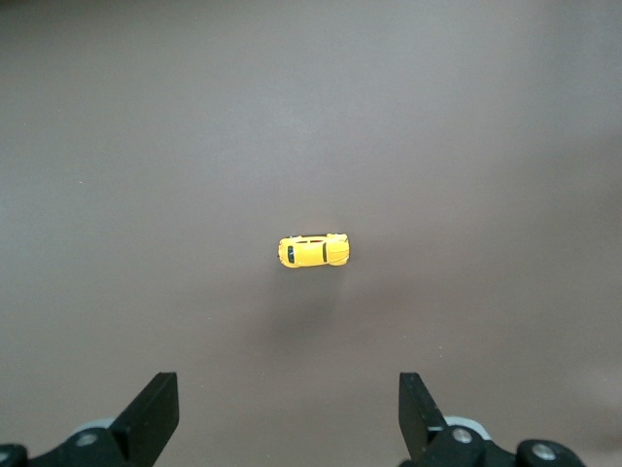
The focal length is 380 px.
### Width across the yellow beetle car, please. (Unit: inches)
About 1.8 inches

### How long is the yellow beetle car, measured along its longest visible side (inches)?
About 4.1 inches

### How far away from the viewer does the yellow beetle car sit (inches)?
About 21.6 inches

